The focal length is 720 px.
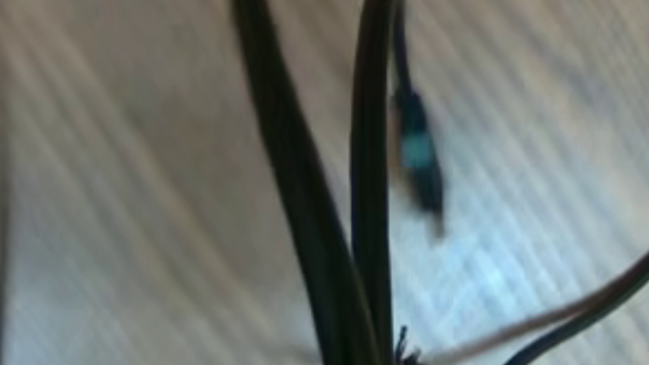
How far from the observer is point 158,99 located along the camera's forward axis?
215 mm

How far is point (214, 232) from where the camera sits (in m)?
0.22

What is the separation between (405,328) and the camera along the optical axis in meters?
0.23

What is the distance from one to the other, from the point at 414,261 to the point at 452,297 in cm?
1.7

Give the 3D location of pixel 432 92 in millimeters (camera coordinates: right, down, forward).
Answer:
(33, -28, 218)

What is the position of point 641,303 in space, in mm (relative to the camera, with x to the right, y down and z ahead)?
(103, 39, 228)

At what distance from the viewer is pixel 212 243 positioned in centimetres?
22.0

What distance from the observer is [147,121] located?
0.707ft

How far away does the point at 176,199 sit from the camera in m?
0.22

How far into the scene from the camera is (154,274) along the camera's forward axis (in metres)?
0.22

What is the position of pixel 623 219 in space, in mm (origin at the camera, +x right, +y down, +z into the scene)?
(96, 12, 225)

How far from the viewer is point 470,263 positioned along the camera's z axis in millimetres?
224

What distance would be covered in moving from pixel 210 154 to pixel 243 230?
0.03 meters

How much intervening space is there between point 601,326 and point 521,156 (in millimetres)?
61

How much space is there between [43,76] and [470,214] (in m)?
0.13

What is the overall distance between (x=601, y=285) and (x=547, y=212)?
3.0 cm

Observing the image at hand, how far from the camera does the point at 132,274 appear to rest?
8.66 inches

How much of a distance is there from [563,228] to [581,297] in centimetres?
2.3
